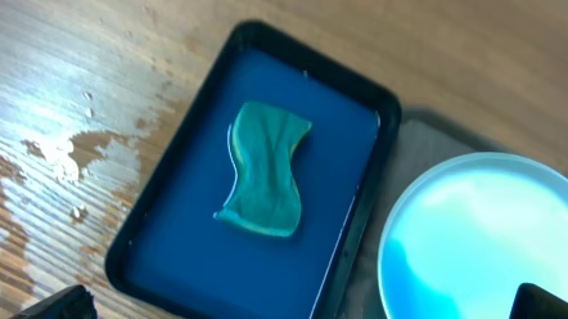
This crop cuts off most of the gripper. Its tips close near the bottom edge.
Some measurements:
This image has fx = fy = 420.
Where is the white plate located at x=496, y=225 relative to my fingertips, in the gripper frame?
In the end effector's own frame, reaching the white plate located at x=496, y=225 takes a move of 0.151 m right, 0.117 m down and 0.199 m forward.
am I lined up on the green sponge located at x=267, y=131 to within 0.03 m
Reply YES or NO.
NO.
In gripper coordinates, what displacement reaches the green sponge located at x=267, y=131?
Using the gripper's own axes, the move from the fingertips to the green sponge located at x=267, y=131 is 0.032 m left, 0.072 m down and 0.282 m forward.
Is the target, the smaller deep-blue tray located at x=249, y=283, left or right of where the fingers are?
I'm going with left.
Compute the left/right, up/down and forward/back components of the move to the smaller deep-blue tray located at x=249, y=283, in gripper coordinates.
Shift 0.047 m left, 0.187 m down and 0.211 m forward.
